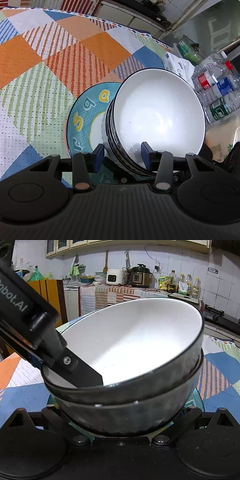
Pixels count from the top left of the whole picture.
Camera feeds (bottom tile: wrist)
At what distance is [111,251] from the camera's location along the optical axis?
142.0cm

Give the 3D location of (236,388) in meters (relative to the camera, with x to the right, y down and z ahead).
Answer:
(0.274, 0.061, 0.229)

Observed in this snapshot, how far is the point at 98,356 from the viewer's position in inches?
5.54

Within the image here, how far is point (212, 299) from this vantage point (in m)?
1.169

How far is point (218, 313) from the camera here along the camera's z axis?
1042mm

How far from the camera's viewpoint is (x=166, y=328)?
0.121 metres

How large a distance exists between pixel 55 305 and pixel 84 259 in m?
1.690

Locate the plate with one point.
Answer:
(199, 402)

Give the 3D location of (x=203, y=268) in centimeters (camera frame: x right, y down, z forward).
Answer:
(89.9, -101.8, 104.8)

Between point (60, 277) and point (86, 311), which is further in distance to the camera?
point (60, 277)

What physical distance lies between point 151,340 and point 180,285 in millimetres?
1481

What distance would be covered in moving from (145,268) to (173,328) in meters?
1.535

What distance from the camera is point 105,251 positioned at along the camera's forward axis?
1453 mm

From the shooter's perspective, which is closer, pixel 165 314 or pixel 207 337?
pixel 165 314

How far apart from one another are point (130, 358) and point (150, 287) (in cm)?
161.5

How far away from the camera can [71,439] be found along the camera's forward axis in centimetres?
5.2

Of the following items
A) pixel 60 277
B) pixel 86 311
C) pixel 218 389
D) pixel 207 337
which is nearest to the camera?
pixel 218 389

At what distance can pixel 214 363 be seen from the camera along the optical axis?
30.5 cm
